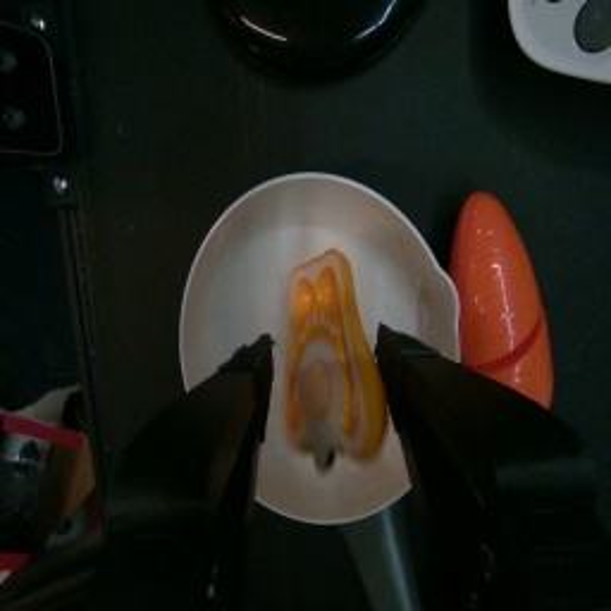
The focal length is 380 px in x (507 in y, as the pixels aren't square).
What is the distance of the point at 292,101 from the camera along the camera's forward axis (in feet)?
0.532

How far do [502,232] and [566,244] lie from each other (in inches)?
1.41

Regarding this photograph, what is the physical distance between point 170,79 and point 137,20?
24 millimetres

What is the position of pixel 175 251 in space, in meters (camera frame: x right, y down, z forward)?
(-0.064, -0.019, 0.181)

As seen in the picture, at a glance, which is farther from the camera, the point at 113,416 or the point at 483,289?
the point at 113,416

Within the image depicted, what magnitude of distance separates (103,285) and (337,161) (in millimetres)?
126

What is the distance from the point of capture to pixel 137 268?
0.185m

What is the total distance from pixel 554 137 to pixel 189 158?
0.510 feet

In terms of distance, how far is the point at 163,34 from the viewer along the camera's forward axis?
16.7 cm

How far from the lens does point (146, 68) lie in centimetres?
17.0

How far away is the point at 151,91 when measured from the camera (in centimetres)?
17.2

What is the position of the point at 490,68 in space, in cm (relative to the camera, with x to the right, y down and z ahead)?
(7.3, -7.1, 14.9)

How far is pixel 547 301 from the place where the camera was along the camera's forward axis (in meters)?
0.159

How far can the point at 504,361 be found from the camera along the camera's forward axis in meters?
0.140

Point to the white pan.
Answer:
[239, 263]

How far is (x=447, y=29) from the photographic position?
0.490ft

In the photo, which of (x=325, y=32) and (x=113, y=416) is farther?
(x=113, y=416)
